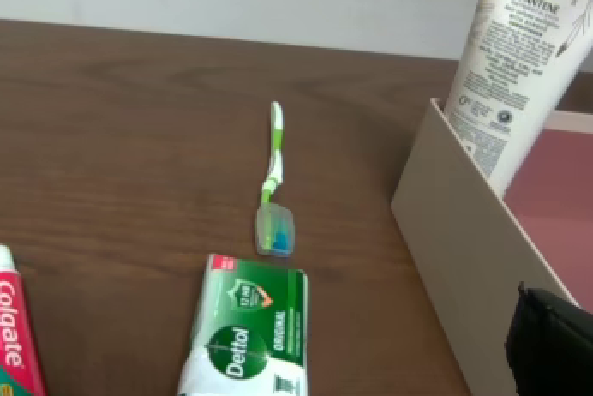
Viewed in portrait after a clockwise quarter-turn, does the toothpaste tube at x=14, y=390 lie toward the top or bottom? top
Suppose the robot spins its wrist half a turn around the camera's viewing axis. Would the green soap packet at x=242, y=393 then appear left or right of the toothpaste tube? left
